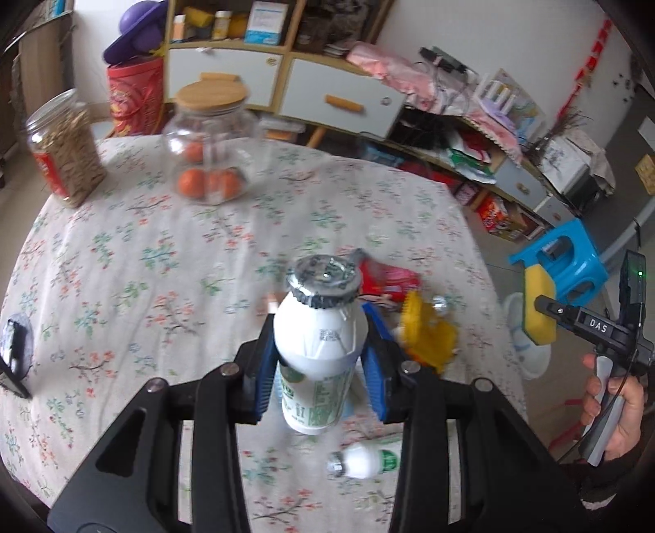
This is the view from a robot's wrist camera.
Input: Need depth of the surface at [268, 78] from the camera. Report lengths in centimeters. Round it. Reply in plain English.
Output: The range from the camera to the surface at [268, 78] is 60 centimeters.
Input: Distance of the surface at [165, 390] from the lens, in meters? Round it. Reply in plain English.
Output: The camera sees the surface at [165, 390] at a depth of 0.06 meters.
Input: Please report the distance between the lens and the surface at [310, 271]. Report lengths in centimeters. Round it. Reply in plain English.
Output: The distance from the camera to the surface at [310, 271] is 9 centimeters.
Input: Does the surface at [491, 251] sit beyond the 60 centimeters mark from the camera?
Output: Yes
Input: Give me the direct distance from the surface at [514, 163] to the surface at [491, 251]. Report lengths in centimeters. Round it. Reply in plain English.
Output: A straight line from the surface at [514, 163] to the surface at [491, 251] would be 43 centimeters long.
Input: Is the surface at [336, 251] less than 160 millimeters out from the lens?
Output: No
